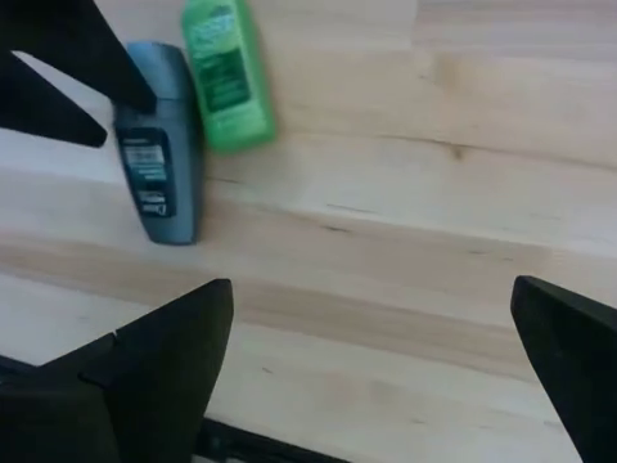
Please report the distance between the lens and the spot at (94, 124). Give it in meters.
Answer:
The spot at (94, 124) sits about 0.24 m away.
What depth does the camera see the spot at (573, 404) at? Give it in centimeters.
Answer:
Estimated at 8 cm.
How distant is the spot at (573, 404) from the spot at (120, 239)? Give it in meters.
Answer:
I get 0.27 m.
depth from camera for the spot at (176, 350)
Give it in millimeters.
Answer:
It's roughly 80 mm from the lens.
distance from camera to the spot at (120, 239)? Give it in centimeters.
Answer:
Its depth is about 28 cm.
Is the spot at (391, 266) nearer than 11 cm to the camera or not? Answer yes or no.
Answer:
no
